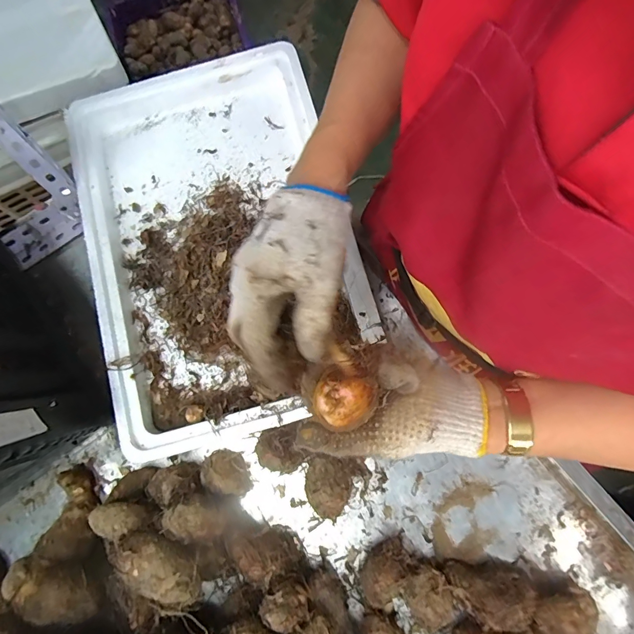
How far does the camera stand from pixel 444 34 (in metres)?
0.203

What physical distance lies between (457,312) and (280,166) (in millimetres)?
307

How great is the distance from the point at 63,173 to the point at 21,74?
0.301 meters

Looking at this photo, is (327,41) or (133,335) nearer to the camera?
(133,335)

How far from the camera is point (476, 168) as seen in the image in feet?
0.734

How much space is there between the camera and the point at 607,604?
1.279ft

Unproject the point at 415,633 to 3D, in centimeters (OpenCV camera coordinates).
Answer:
(9.9, 31.9, 38.7)

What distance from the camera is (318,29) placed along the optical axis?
151.0cm

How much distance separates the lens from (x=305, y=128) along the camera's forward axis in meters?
0.460

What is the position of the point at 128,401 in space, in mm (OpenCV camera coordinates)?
(-201, 90, 410)

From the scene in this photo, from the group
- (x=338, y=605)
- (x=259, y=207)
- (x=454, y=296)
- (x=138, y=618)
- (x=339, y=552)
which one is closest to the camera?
(x=454, y=296)

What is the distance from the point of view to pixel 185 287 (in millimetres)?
441

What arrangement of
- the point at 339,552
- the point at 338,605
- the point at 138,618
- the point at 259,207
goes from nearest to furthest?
the point at 138,618 < the point at 338,605 < the point at 339,552 < the point at 259,207

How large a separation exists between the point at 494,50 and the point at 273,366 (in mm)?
211

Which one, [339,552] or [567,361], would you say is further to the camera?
[339,552]

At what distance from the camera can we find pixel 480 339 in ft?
0.938

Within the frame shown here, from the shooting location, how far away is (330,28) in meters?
1.550

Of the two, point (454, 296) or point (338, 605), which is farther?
point (338, 605)

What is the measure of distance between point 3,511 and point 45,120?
22.74 inches

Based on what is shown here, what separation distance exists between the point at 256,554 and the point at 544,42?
43.3 centimetres

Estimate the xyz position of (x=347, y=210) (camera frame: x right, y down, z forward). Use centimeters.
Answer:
(2.1, -7.4, 26.8)

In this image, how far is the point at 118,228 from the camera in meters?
0.473

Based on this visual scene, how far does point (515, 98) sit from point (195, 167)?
0.395 meters
